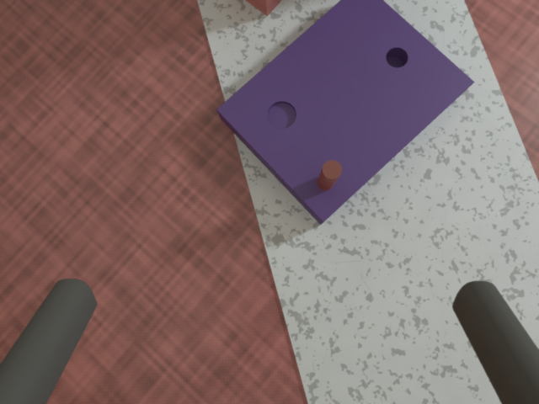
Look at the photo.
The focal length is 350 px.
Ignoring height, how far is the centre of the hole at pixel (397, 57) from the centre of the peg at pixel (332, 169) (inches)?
4

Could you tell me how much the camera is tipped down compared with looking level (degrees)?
81

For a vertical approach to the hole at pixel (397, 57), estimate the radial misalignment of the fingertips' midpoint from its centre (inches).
7

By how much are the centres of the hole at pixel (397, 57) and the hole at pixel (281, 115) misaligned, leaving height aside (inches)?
4

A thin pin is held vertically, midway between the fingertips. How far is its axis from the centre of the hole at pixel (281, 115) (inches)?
4

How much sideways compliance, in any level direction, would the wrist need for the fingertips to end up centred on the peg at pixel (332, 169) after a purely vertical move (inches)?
3

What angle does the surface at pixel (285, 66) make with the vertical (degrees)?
90

